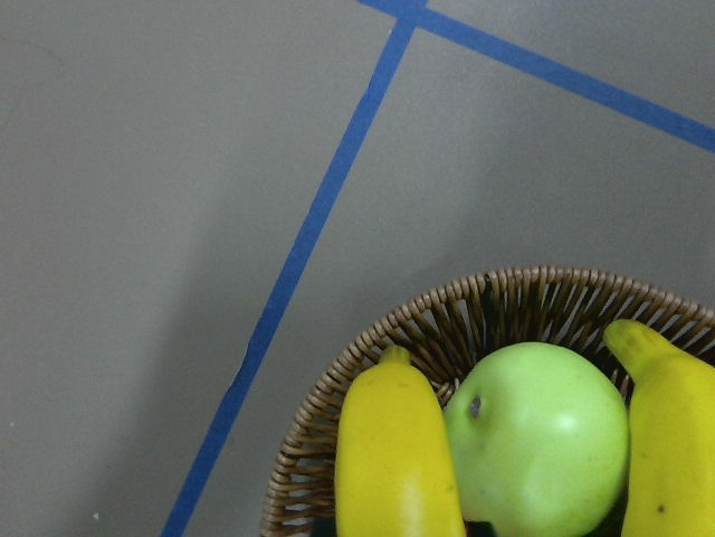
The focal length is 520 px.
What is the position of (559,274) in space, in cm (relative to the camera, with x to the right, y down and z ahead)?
(7.7, 0.3, 19.8)

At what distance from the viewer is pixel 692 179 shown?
254 millimetres

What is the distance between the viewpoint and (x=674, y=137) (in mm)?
254

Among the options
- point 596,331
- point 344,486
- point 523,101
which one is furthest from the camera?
point 523,101

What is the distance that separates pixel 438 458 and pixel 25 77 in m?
0.291

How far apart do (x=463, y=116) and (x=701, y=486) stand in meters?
0.191

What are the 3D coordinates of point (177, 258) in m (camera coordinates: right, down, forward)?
(-0.095, -0.004, 0.271)

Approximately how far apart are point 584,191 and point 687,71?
79 mm

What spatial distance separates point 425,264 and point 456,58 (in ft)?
0.349

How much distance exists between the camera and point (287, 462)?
8.24 inches

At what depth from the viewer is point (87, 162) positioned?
276 millimetres

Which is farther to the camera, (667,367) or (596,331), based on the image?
(596,331)

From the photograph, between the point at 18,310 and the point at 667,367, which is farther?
the point at 18,310

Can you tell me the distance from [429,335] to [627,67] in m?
0.171

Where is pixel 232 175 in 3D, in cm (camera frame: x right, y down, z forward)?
(-6.5, -4.8, 27.0)

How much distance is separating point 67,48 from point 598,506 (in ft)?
1.056

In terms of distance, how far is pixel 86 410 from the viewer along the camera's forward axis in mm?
272

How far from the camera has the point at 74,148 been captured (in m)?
0.276

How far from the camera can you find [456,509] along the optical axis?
0.130 m

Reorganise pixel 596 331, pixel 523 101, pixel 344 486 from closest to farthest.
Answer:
1. pixel 344 486
2. pixel 596 331
3. pixel 523 101

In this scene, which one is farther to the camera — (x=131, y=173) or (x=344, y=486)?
(x=131, y=173)

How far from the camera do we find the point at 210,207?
0.270 meters

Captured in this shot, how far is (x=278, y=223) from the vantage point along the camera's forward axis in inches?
10.53
